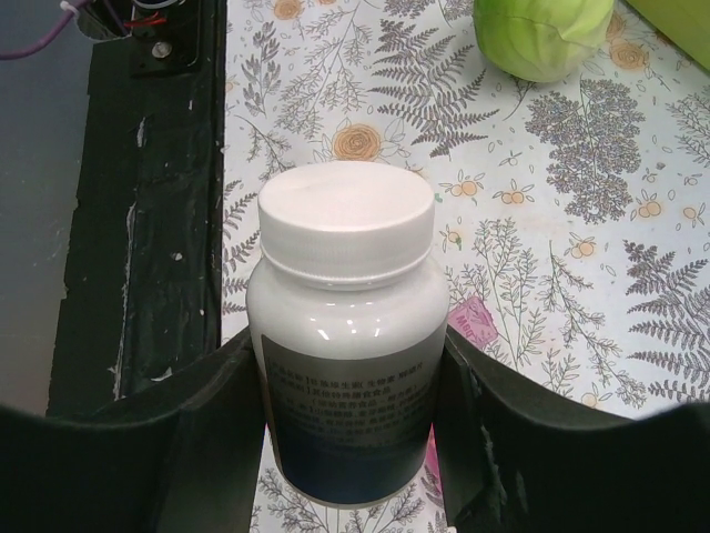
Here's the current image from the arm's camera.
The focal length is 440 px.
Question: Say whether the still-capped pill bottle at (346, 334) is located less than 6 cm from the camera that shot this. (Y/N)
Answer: N

